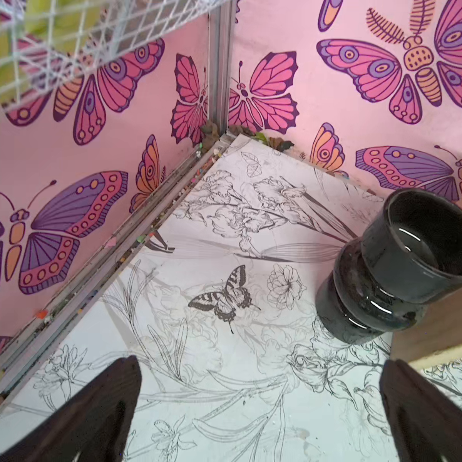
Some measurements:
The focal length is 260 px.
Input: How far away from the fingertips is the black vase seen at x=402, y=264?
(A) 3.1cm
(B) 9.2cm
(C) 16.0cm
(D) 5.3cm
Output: (C) 16.0cm
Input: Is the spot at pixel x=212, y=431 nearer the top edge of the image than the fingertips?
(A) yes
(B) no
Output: (B) no
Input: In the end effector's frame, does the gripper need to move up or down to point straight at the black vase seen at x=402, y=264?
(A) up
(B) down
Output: (B) down
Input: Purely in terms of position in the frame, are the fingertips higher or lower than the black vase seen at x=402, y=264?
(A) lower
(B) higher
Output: (A) lower
